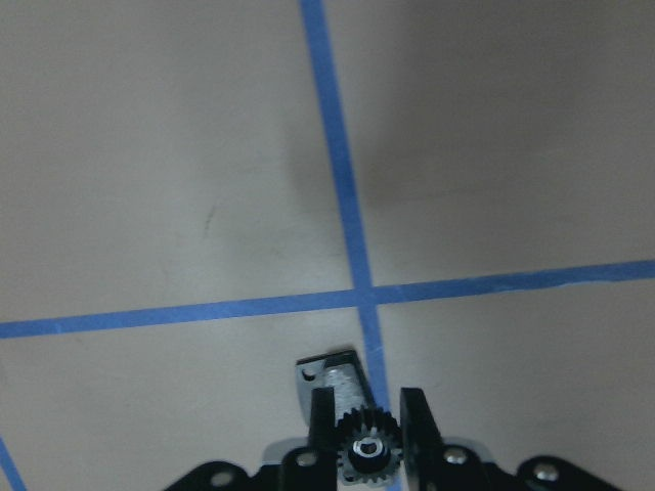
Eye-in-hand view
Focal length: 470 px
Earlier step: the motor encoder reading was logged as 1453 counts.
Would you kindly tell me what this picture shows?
It shows a pale, greyish surface marked with crossing blue lines, with a dark and silvery object lying on it and a toothed round part between the black gripper fingers at the bottom.

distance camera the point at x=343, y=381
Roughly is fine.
254 mm.

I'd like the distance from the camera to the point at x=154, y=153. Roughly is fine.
219 mm.

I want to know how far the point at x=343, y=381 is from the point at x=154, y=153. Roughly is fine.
149 mm.

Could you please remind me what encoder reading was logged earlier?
The encoder reading logged earlier was 1453 counts.

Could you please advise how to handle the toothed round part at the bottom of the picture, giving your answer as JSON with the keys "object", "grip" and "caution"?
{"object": "toothed round part", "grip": "hold it gently but firmly by opposite sides", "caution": "avoid squeezing hard or knocking the teeth"}

